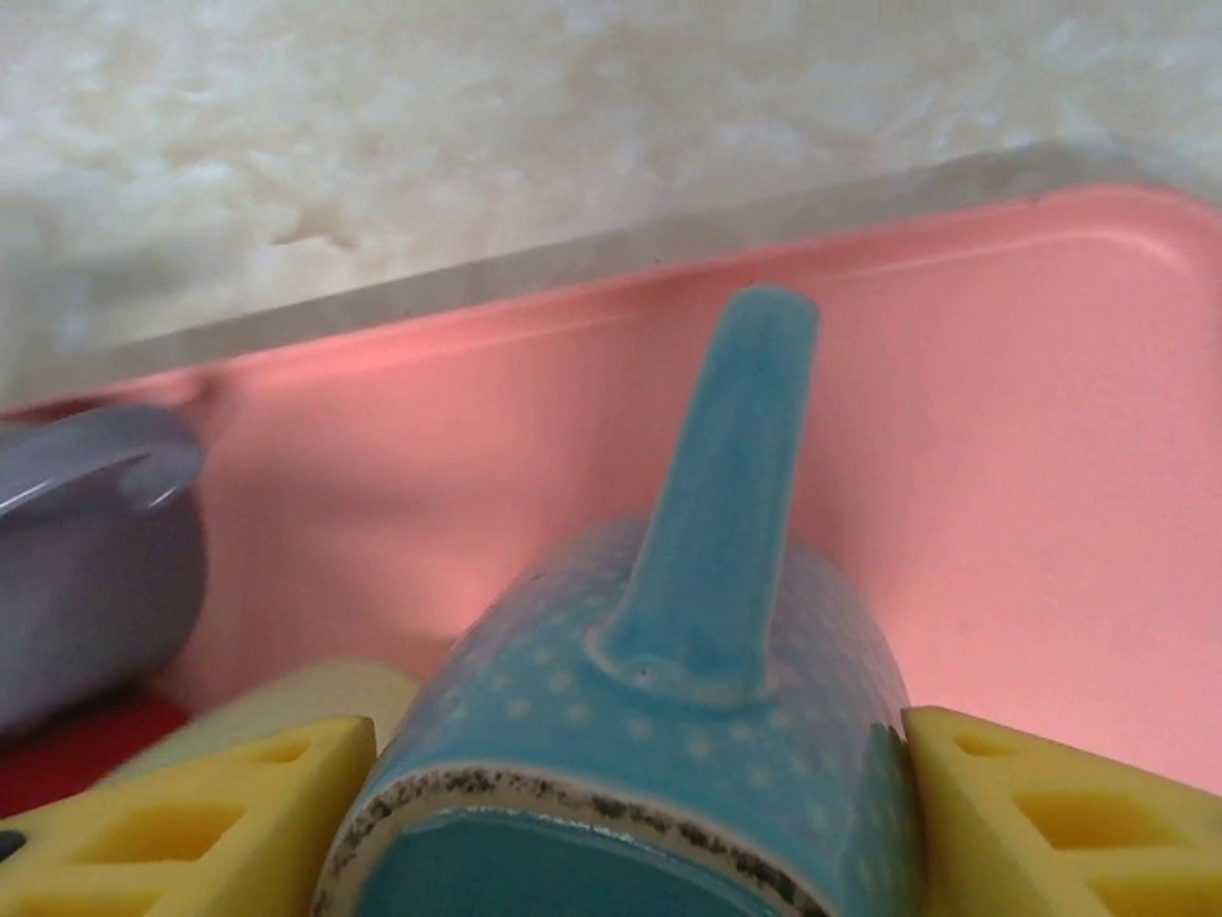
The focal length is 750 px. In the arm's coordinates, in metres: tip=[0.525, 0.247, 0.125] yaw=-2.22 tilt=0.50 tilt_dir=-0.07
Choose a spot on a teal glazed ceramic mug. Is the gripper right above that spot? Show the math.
Teal glazed ceramic mug: pixel (648, 767)
Where the gripper would land: (616, 750)
Error right in the image ≈ 0.011 m
Error up in the image ≈ 0.011 m, after correcting for the viewing angle (in raw pixels, the point is below the landing spot)
Image right, in the arm's axes = (cos(yaw), sin(yaw)) = (cos(-2.22), sin(-2.22)) = (-0.605, -0.797)
Image up, in the arm's axes = (-sin(yaw), cos(yaw)) = (0.797, -0.605)
Move = error right × image right + error up × image up = 0.011 × (-0.605, -0.797) + 0.011 × (0.797, -0.605) = (0.002, -0.015) m
Goal = tip + move = (0.525, 0.247) + (0.002, -0.015) = (0.527, 0.232) m
Length of the move = √(0.002² + (-0.015)²) = 0.015 m
Lined up (within 0.02 m)? 0.015 < 0.02, so yes
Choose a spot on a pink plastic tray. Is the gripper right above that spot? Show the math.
Pink plastic tray: pixel (991, 438)
Where the gripper would land: (616, 750)
Error right in the image ≈ 0.062 m
Error up in the image ≈ 0.038 m
Image right, in the arm's axes = (cos(yaw), sin(yaw)) = (cos(-2.22), sin(-2.22)) = (-0.605, -0.797)
Image up, in the arm's axes = (-sin(yaw), cos(yaw)) = (0.797, -0.605)
Move = error right × image right + error up × image up = 0.062 × (-0.605, -0.797) + 0.038 × (0.797, -0.605) = (-0.007, -0.072) m
Goal = tip + move = (0.525, 0.247) + (-0.007, -0.072) = (0.518, 0.175) m
Length of the move = √((-0.007)² + (-0.072)²) = 0.072 m
Lined up (within 0.02 m)? 0.072 ≥ 0.02, so no
